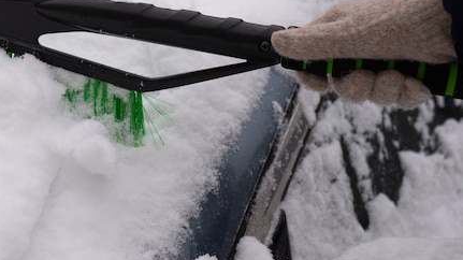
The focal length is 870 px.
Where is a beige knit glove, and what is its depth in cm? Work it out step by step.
Pixel: (377, 40)
Opposite edges: (278, 53), (450, 25)
Span in pixels = sqrt((450 - 278)^2 + (53 - 25)^2) = 174 px
Physical span ≈ 11.0 cm
Distance from the camera = focal length * physical span / span in pixels = 870 * 11.0 / 174 = 55.0 cm
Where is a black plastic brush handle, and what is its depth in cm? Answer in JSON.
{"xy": [100, 17], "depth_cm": 64.8}
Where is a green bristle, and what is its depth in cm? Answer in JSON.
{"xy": [87, 96], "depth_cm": 66.5}
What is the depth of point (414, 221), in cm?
86.0
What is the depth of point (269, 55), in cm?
59.9
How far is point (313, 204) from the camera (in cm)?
74.8
